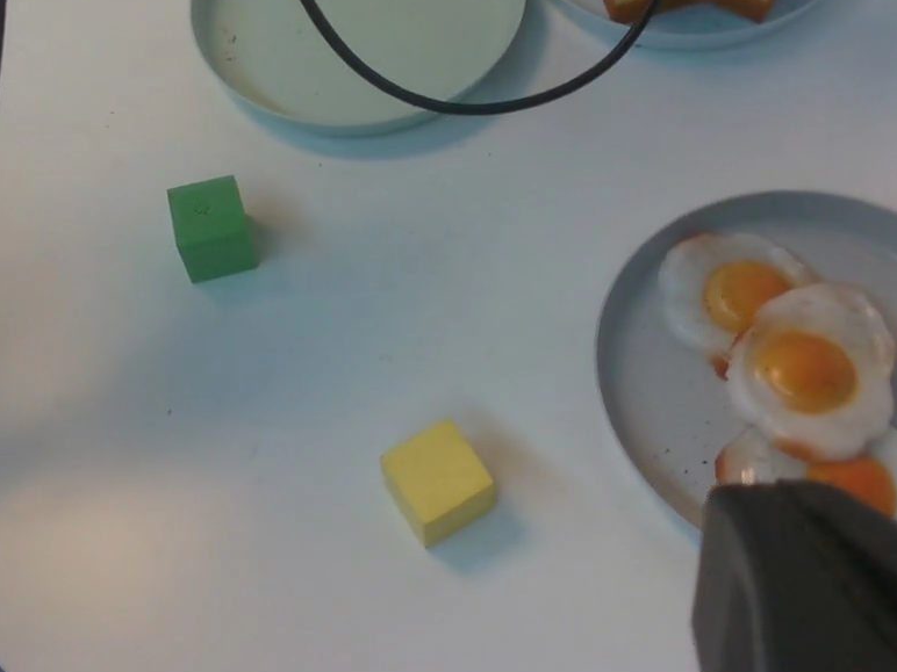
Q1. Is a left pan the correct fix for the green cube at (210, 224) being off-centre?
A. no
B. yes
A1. B. yes

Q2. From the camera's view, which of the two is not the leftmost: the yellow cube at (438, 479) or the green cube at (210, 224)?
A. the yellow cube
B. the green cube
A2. A. the yellow cube

